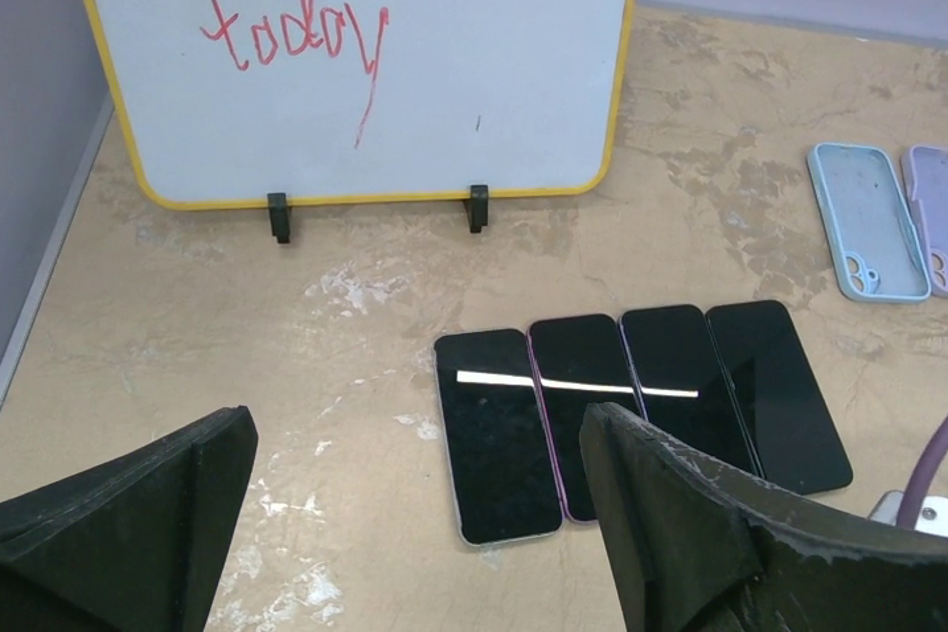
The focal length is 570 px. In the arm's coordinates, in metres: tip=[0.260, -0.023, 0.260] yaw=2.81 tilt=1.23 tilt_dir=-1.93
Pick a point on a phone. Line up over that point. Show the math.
Phone: pixel (501, 470)
Going straight down, the gripper lands at: (406, 502)
Gap right in the image ≈ 0.064 m
Gap up in the image ≈ 0.021 m
Image right, in the arm's axes = (cos(yaw), sin(yaw)) = (cos(2.81), sin(2.81)) = (-0.946, 0.326)
Image up, in the arm's axes = (-sin(yaw), cos(yaw)) = (-0.326, -0.946)
Move = gap right × image right + gap up × image up = 0.064 × (-0.946, 0.326) + 0.021 × (-0.326, -0.946) = (-0.067, 0.001) m
Goal = tip + move = (0.260, -0.023) + (-0.067, 0.001) = (0.193, -0.022) m
Distance to move = √((-0.067)² + 0.001²) = 0.067 m
Lined up already (within 0.02 m)? 0.067 ≥ 0.02, so no
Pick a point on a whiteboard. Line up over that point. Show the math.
Whiteboard: pixel (327, 99)
Going straight down, the gripper lands at: (406, 502)
Gap right in the image ≈ -0.063 m
Gap up in the image ≈ 0.254 m
Image right, in the arm's axes = (cos(yaw), sin(yaw)) = (cos(2.81), sin(2.81)) = (-0.946, 0.326)
Image up, in the arm's axes = (-sin(yaw), cos(yaw)) = (-0.326, -0.946)
Move = gap right × image right + gap up × image up = -0.063 × (-0.946, 0.326) + 0.254 × (-0.326, -0.946) = (-0.023, -0.261) m
Goal = tip + move = (0.260, -0.023) + (-0.023, -0.261) = (0.237, -0.284) m
Distance to move = √((-0.023)² + (-0.261)²) = 0.262 m
Lined up already (within 0.02 m)? 0.262 ≥ 0.02, so no
